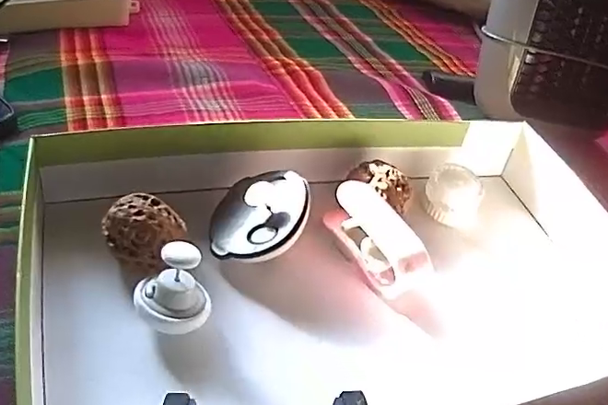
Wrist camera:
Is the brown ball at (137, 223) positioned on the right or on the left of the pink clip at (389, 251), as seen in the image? Left
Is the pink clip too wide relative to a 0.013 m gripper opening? Yes
